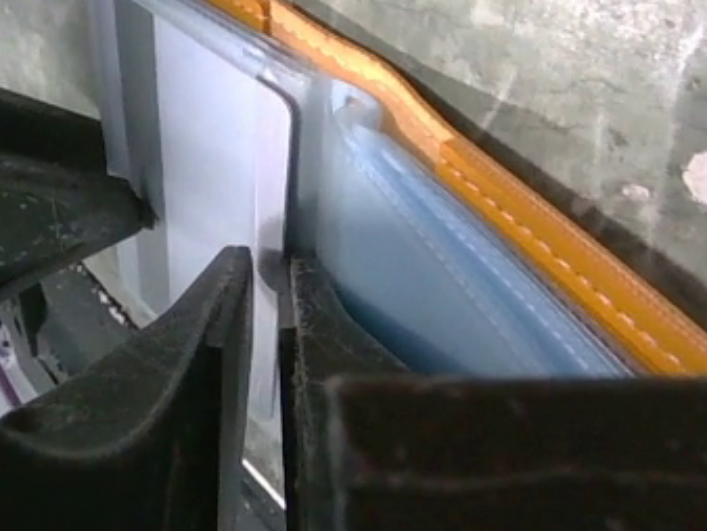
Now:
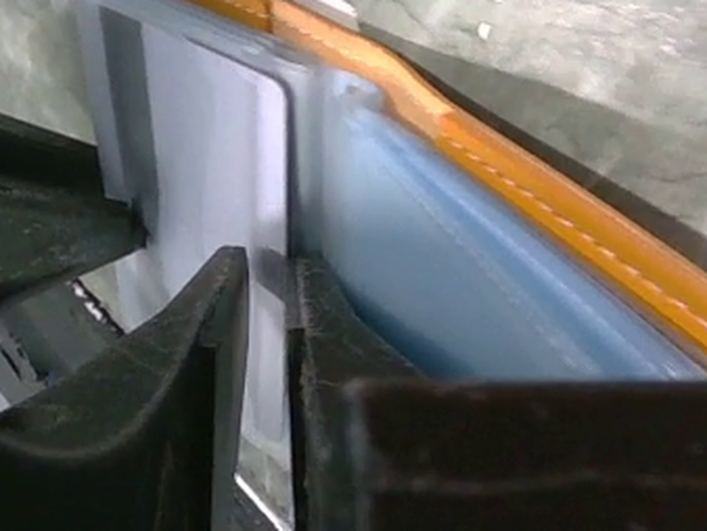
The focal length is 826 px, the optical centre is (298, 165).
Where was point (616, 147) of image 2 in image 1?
[509, 67]
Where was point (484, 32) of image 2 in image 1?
out of view
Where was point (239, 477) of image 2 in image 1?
[250, 465]
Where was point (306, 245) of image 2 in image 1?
moved
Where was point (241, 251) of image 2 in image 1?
moved
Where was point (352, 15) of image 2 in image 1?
out of view
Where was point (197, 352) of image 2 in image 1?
on the gripper
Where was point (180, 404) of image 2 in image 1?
on the gripper
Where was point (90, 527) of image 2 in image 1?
on the gripper
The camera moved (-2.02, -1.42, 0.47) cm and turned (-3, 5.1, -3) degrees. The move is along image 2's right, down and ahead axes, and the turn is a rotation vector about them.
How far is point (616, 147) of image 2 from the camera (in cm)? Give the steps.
Same point in image 1: (509, 67)
Lens distortion: small
With the camera's turn undone = (509, 67) rotated by (3, -5.1, 3) degrees = (439, 34)
Parallax in x = 439 − 616 = -177 px
Pixels from centre = 439 − 298 = 141 px
Depth = (focal length × move right − pixels from centre × move ahead) / parallax = (826 × (-2.02) − 141 × 0.47) / (-177) = (-1668.52 − 66.27) / (-177) = -1734.79 / (-177) = 9.8 cm
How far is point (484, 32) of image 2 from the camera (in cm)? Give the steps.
Same point in image 1: out of view, so can't triangulate
Depth ≈ 10.7 cm
